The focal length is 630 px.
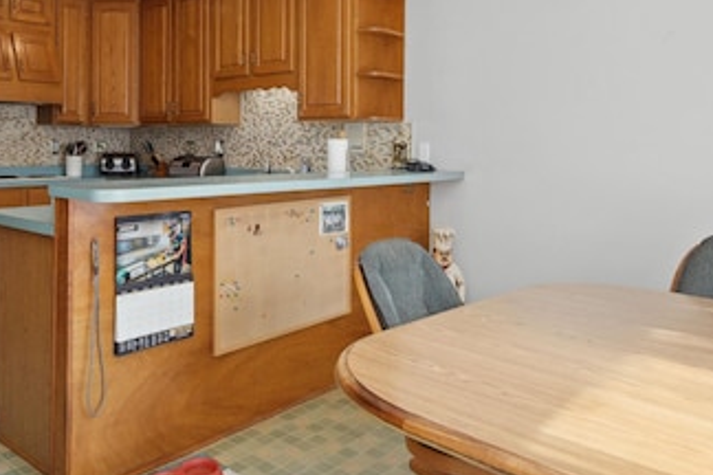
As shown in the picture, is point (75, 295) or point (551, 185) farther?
point (551, 185)

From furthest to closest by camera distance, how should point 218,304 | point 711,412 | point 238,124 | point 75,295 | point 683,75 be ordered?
point 238,124 > point 683,75 > point 218,304 > point 75,295 > point 711,412

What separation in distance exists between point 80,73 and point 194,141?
1.11 metres

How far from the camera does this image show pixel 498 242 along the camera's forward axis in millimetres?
3730

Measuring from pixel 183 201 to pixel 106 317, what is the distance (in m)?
0.50

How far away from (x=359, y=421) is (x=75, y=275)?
149 cm

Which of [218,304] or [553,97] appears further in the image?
[553,97]

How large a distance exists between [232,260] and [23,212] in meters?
0.87

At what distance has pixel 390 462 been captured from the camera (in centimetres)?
261

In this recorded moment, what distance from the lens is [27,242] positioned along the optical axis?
223 centimetres

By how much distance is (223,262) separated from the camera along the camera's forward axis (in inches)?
99.9

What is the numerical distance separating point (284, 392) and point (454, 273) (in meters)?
1.31

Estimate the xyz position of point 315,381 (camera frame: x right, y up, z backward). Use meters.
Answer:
(-0.22, -0.68, -3.19)

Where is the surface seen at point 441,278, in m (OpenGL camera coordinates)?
(0.28, -0.13, -2.28)

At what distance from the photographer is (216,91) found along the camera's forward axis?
4.52 meters

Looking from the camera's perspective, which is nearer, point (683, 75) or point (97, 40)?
point (683, 75)

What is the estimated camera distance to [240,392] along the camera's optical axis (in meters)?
2.75

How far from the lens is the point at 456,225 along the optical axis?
3877 millimetres

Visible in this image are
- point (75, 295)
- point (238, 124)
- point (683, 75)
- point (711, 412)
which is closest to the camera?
point (711, 412)

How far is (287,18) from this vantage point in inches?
156

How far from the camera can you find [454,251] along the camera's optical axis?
3900 mm

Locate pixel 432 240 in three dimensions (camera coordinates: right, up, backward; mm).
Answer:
(429, 1, -3899)

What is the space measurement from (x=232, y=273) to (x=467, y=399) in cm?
151
